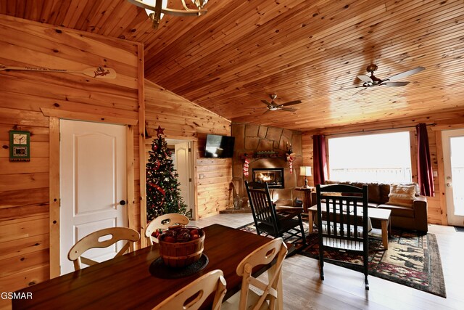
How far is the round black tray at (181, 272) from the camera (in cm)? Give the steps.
Edge pixels: (148, 268), (207, 264)
Physical size ≈ 36.6 cm
Size in pixels = √((207 - 148)² + (268 - 264)²) = 59 px
Focal length ≈ 210 px
Depth = focal length × physical size / size in pixels = 210 × 36.6 / 59 = 130.3 cm
